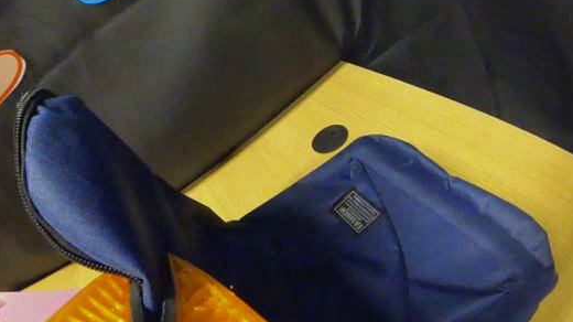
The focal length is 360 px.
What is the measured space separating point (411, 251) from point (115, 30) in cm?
46.5

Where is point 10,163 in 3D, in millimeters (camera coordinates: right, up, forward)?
(-398, -18, 402)

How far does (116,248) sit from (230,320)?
0.158 ft

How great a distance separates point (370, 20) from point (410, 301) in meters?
0.549

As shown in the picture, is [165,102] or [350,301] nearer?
[350,301]

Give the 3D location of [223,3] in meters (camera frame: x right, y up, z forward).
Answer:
(-0.080, 0.260, 0.466)

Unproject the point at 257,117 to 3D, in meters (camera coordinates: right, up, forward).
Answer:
(-0.050, 0.085, 0.610)

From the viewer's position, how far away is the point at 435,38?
666 mm

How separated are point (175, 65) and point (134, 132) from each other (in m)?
0.132

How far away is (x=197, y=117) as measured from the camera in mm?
542

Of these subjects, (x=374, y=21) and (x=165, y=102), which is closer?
(x=165, y=102)

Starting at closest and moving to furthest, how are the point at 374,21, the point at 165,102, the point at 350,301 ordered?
the point at 350,301, the point at 165,102, the point at 374,21

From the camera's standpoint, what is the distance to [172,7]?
16.92 inches

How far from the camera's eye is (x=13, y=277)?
0.525 metres

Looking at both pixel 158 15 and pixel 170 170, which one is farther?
pixel 170 170

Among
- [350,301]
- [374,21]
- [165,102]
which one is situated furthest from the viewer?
[374,21]

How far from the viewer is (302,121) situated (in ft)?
1.960

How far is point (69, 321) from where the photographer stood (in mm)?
79

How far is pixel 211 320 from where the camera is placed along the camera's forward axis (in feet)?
0.320

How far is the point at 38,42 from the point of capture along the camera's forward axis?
0.349m

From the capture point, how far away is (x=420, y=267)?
0.947ft

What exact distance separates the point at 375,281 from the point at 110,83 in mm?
432

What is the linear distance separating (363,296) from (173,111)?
398mm
